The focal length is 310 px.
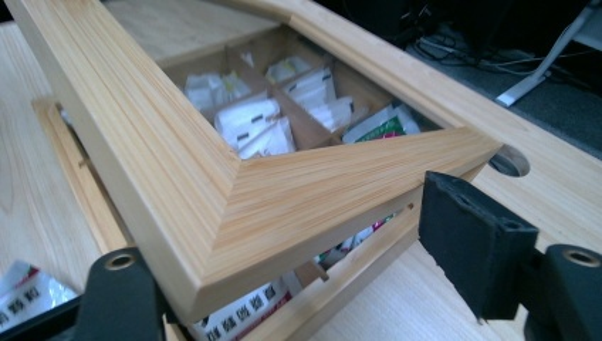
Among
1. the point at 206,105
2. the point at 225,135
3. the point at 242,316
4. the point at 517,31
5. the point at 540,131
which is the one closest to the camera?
the point at 242,316

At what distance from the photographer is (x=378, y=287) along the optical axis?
22.5 centimetres

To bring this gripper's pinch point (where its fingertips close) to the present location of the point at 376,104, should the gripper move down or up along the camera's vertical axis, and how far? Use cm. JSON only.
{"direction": "up", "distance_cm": 6.2}

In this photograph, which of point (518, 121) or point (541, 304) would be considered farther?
point (518, 121)

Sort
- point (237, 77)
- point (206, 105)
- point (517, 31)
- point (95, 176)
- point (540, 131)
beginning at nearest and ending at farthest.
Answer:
point (95, 176), point (206, 105), point (237, 77), point (540, 131), point (517, 31)

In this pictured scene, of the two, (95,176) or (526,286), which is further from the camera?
(95,176)

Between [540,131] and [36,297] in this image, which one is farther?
[540,131]

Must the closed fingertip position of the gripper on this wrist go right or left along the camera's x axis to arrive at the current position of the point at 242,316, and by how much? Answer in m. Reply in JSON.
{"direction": "left", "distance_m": 0.039}

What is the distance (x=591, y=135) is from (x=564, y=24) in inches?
23.28

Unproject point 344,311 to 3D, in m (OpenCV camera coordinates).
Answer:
(0.030, 0.097, 0.212)

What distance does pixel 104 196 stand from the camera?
0.171m

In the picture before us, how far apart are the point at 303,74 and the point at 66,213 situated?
220mm

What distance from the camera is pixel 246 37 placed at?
0.949 ft

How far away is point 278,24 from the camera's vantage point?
0.308 metres

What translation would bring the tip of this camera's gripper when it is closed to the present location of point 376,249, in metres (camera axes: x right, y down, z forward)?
(0.031, 0.035, 0.050)

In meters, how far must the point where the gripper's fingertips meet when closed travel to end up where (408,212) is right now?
0.087

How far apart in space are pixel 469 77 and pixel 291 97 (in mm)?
1688

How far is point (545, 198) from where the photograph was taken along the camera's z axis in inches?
11.52

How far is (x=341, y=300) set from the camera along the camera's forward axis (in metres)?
0.179

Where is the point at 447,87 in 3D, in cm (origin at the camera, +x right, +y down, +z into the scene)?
(19.2, -10.8, 39.9)

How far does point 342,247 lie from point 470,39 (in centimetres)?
180.0

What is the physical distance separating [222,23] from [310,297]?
0.430 meters

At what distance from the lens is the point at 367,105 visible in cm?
27.0

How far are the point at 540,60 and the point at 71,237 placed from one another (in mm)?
2170

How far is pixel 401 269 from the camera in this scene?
235mm

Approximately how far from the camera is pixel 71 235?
0.231m

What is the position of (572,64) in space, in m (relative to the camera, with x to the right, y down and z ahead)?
(1.451, -0.563, 1.634)
